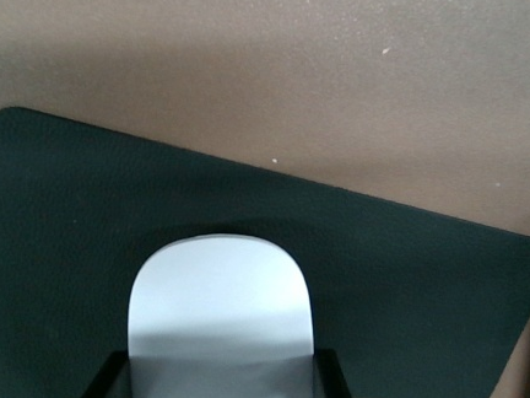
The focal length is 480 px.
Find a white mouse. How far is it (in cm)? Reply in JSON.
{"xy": [221, 347], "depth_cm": 15.1}
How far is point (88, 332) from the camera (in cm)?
17.9
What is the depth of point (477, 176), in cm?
16.9
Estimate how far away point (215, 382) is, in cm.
15.3
